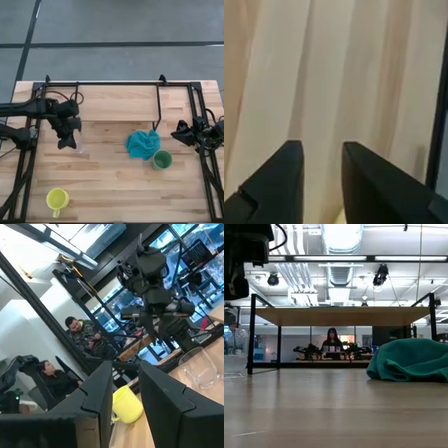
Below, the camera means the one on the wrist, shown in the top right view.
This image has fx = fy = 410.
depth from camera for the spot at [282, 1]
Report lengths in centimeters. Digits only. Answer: 28.9
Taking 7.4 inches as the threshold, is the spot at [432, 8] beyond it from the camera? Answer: Yes.
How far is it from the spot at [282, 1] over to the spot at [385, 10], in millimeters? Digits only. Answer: 116
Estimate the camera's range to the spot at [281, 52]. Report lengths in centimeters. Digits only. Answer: 29.2
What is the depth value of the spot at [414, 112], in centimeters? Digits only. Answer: 41.4
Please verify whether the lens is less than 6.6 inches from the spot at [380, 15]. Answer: No.
